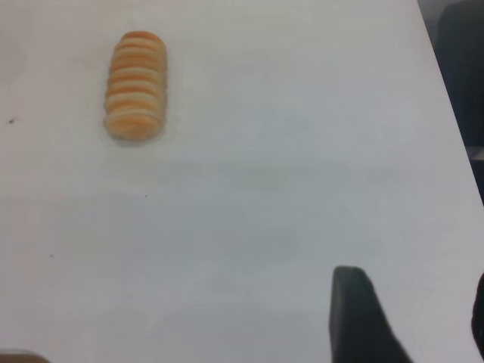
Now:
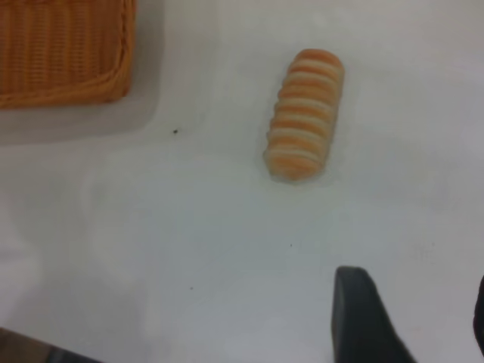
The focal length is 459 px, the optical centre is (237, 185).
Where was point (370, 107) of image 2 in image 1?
[195, 77]
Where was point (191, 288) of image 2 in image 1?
[51, 256]
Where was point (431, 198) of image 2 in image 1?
[257, 137]
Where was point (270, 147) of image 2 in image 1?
[108, 113]
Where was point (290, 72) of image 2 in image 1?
[117, 50]
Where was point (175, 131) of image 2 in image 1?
[11, 121]
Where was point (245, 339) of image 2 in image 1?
[115, 287]
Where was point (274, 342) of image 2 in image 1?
[143, 282]
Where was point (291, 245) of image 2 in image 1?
[146, 197]
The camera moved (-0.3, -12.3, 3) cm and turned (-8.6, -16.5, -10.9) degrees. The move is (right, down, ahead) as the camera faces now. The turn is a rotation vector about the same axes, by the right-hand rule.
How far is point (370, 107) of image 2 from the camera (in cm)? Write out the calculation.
Match in image 1: (195, 77)
Lens distortion: small
With the camera's turn undone = (195, 77) rotated by (8.6, 16.5, 10.9) degrees = (359, 4)
Parallax in y = 4 − 107 = -103 px
Pixels from centre = 4 − 185 = -181 px
Depth = (focal length × move down − pixels from centre × move ahead) / parallax = (459 × (-12.3) − (-181) × 3) / (-103) = (-5645.7 − (-543)) / (-103) = -5102.7 / (-103) = 49.5 cm
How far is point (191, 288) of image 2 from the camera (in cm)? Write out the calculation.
Match in image 1: (51, 256)
Lens distortion: small
With the camera's turn undone = (51, 256) rotated by (8.6, 16.5, 10.9) degrees = (190, 162)
Parallax in y = 162 − 288 = -126 px
Pixels from centre = 162 − 185 = -23 px
Depth = (focal length × move down − pixels from centre × move ahead) / parallax = (459 × (-12.3) − (-23) × 3) / (-126) = (-5645.7 − (-69)) / (-126) = -5576.7 / (-126) = 44.3 cm
